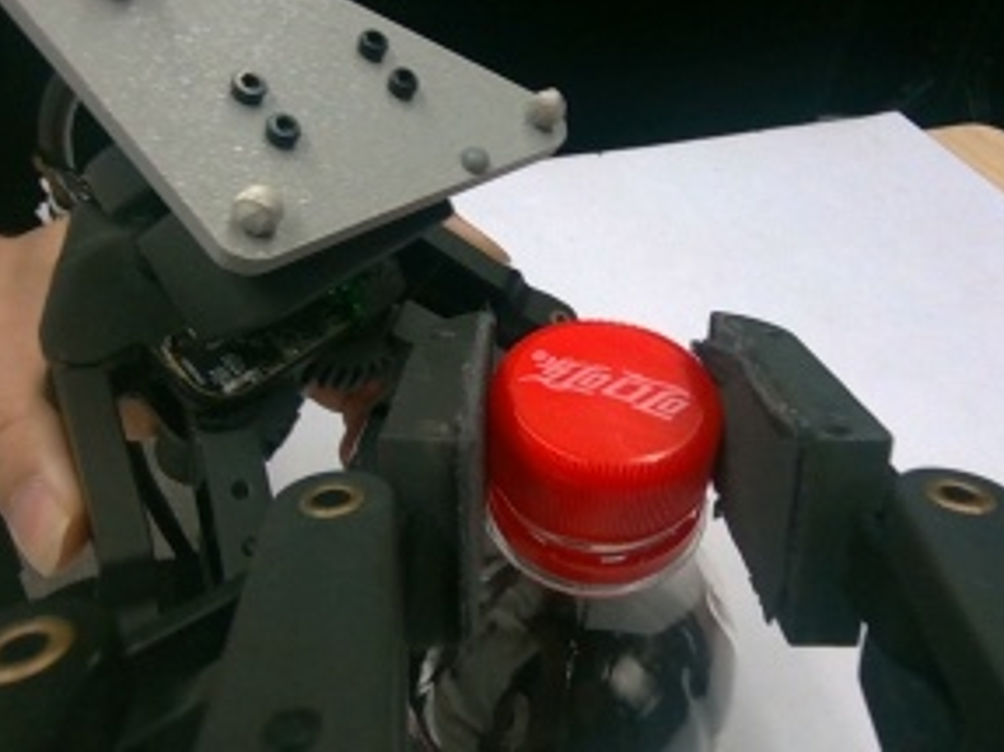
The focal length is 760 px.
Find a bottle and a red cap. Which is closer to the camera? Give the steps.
Bottle: pixel (589, 666), depth ≈ 11.5 cm
Red cap: pixel (606, 410), depth ≈ 8.8 cm
Comparison: 8.8 < 11.5
Answer: red cap
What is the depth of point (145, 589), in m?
0.116
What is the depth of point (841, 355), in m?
0.378
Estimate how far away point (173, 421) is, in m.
0.136
